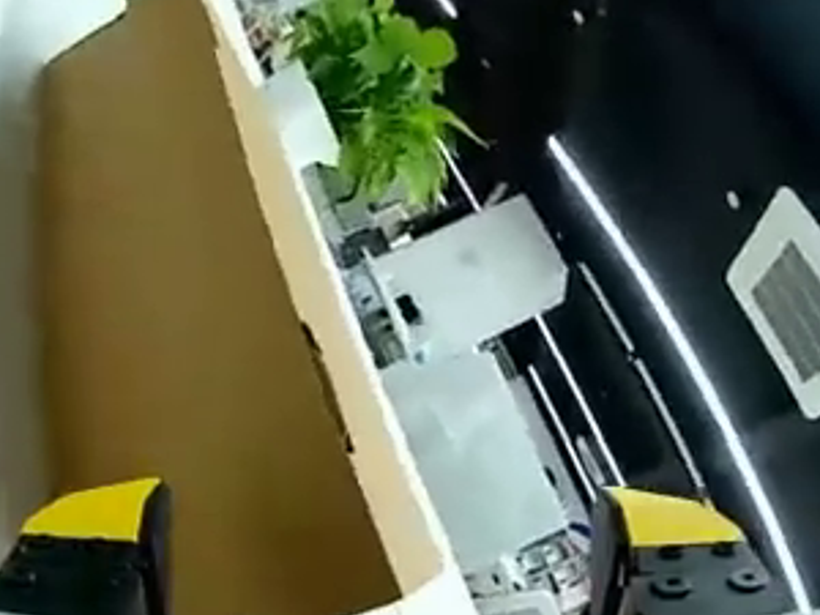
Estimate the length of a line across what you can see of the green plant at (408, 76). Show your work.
Actual span ≈ 20.0 cm
Endpoints: (325, 110), (455, 58)
Span in pixels = √((455 − 325)² + (110 − 58)²) = 140 px
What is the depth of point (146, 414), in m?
0.166
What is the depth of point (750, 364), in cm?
285.3
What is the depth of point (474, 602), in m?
0.991
